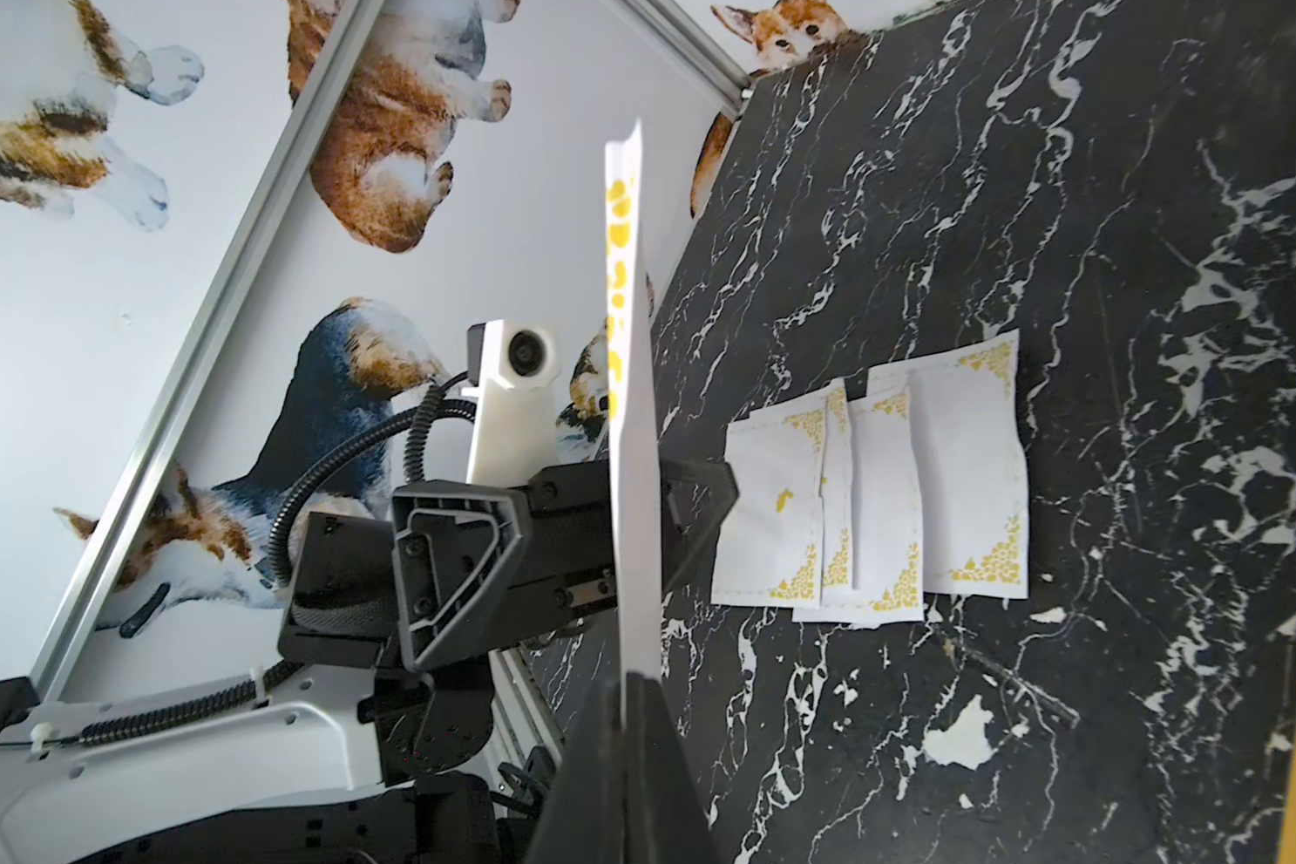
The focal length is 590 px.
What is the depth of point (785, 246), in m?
0.567
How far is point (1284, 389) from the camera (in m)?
0.253
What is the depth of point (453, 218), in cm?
66.0
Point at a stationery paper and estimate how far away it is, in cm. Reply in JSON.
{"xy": [964, 429], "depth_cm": 35.0}
